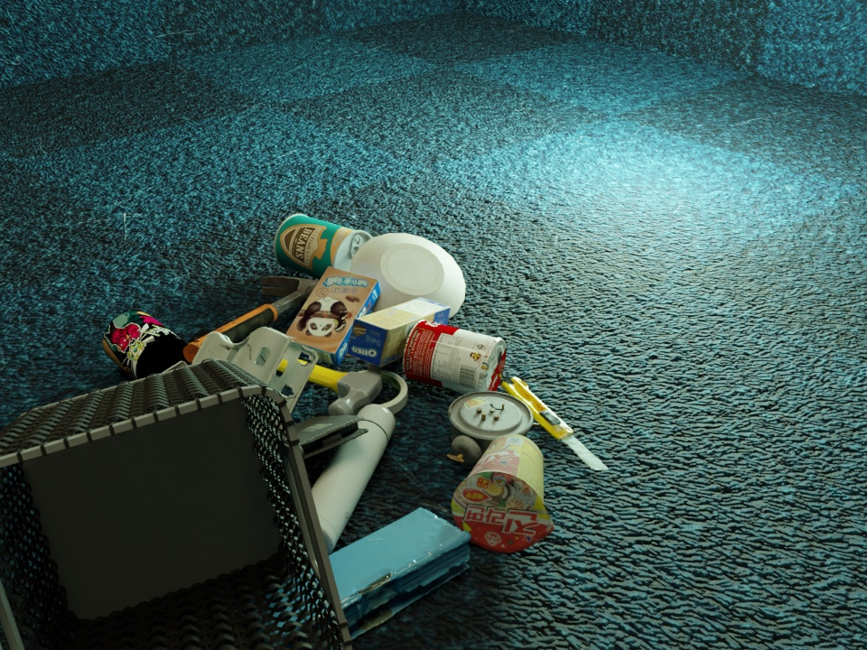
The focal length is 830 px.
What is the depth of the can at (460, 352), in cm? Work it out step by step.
Opposite edges: (404, 347), (503, 370)
Actual size across the view ≈ 13.8 cm
Apparent size = √((503 − 404)² + (370 − 347)²) = 102 px
Distance = focal length × actual size / apparent size = 830 × 13.8 / 102 = 112.3 cm
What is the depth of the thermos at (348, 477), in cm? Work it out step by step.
Opposite edges: (388, 409), (322, 536)
Actual size across the view ≈ 16.6 cm
Apparent size = √((388 − 322)² + (536 − 409)²) = 143 px
Distance = focal length × actual size / apparent size = 830 × 16.6 / 143 = 96.3 cm
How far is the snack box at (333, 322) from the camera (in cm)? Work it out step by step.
Opposite edges: (369, 277), (320, 361)
Actual size across the view ≈ 14.4 cm
Apparent size = √((369 − 320)² + (361 − 277)²) = 97 px
Distance = focal length × actual size / apparent size = 830 × 14.4 / 97 = 123.2 cm
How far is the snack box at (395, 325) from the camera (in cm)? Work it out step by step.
Opposite edges: (348, 349), (449, 315)
Actual size across the view ≈ 14.9 cm
Apparent size = √((449 − 348)² + (349 − 315)²) = 107 px
Distance = focal length × actual size / apparent size = 830 × 14.9 / 107 = 115.6 cm
